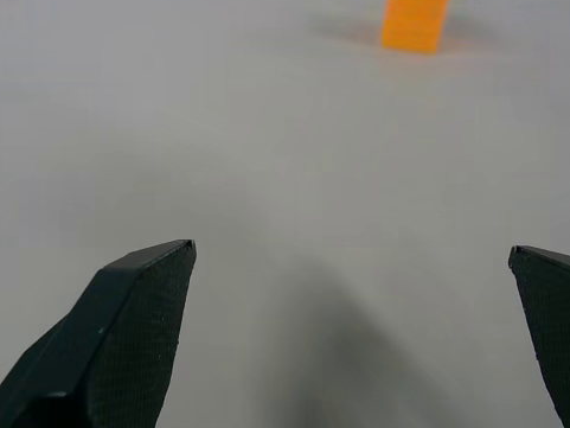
Input: Would you say the spot at <187, 274> lies more than 4 cm from where the camera is? Reply YES or NO.
Output: YES.
Input: Estimate how far from the lens the spot at <306, 358> is. Report lengths in cm. Number only.
Output: 11.7
Input: From the camera's point of view, which is nearer: the spot at <551, 389> or the spot at <382, 275>?
Output: spot at <551, 389>
Input: closest to cam between the spot at <87, 389> and the spot at <399, 30>?
Output: spot at <87, 389>
Input: Depth to the spot at <377, 320>, please. Report lengths in cm. Number only.
Output: 12.4
Input: Can you measure the spot at <382, 275> to the spot at <551, 389> in cm? Number only.
Output: 5.9
